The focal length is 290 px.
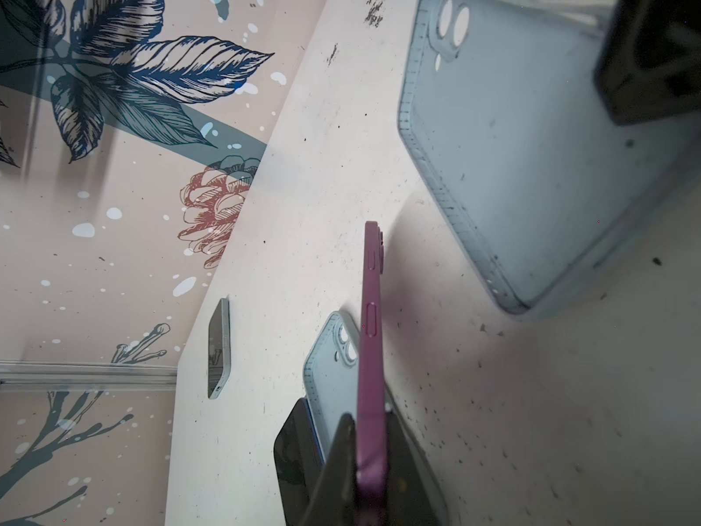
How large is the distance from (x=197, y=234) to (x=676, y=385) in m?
0.718

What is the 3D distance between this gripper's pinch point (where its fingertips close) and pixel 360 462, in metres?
0.026

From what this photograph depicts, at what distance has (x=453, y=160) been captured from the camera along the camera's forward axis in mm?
136

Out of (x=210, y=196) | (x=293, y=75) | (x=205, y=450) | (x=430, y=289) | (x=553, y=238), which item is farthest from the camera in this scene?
(x=210, y=196)

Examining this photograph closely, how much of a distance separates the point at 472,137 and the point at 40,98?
25.73 inches

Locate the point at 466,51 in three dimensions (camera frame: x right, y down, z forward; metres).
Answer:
(0.051, -0.086, 0.124)

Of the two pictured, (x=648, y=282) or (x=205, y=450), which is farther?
(x=205, y=450)

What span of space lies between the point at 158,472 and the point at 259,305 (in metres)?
0.531

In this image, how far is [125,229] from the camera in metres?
0.608

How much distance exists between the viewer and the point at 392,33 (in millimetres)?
292

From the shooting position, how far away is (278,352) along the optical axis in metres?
0.339

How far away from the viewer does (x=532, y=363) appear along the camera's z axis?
129 mm

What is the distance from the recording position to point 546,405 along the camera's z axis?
121mm

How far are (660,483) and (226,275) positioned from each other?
2.047ft

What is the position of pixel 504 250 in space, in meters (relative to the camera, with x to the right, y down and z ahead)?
(0.058, -0.005, 0.107)

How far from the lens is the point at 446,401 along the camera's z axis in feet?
0.518

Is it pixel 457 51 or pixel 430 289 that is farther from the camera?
pixel 430 289

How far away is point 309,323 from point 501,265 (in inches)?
8.69

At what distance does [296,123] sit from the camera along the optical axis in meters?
0.469

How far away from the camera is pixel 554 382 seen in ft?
0.396

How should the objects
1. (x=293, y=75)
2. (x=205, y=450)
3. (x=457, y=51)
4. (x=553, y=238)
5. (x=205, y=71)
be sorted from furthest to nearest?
(x=293, y=75), (x=205, y=71), (x=205, y=450), (x=457, y=51), (x=553, y=238)

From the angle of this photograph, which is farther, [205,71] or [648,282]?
[205,71]

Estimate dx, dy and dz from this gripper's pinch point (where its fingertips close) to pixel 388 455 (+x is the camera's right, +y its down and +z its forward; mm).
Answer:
(5, -5, -22)

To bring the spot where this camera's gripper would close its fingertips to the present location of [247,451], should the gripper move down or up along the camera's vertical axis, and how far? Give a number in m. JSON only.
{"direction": "down", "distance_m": 0.151}

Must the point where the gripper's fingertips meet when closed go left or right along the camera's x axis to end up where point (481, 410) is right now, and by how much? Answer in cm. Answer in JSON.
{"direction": "right", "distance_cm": 6.0}

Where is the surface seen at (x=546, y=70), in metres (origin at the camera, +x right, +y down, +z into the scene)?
(0.060, -0.056, 0.086)

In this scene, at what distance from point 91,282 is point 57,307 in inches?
3.29
